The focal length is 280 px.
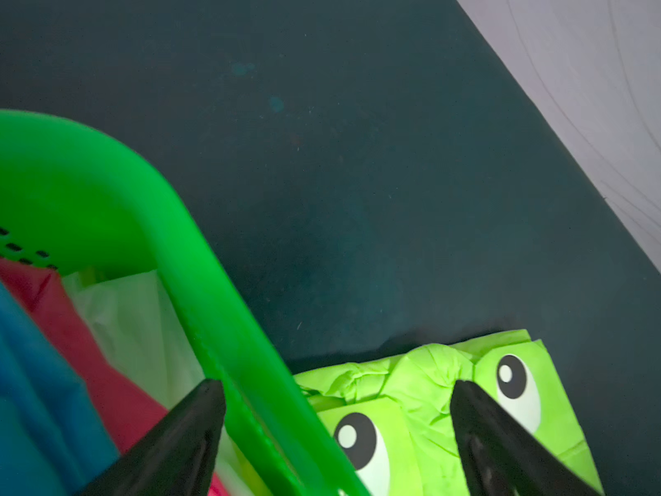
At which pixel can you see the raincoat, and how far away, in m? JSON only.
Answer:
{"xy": [431, 386], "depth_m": 0.191}

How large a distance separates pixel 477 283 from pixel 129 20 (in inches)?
13.68

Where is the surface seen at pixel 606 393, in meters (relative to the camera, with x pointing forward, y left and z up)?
(0.245, -0.252, -0.124)

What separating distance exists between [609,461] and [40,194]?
1.376 feet

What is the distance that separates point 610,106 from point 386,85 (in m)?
0.281

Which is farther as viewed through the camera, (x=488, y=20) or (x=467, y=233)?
(x=488, y=20)

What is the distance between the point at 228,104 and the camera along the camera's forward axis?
0.218 metres

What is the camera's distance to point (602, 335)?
26.0 centimetres

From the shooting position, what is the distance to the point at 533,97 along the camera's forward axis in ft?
1.176

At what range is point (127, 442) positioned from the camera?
4.56 inches

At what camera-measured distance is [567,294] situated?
262 mm

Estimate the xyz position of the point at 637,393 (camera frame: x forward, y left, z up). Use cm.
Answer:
(25.3, -29.2, -12.9)

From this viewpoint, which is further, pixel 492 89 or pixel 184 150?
pixel 492 89

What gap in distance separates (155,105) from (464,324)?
0.285 meters

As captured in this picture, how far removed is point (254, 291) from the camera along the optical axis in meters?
0.192

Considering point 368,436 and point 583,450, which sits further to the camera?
point 583,450

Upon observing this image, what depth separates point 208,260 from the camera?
0.331 ft

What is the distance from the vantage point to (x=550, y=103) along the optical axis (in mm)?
350
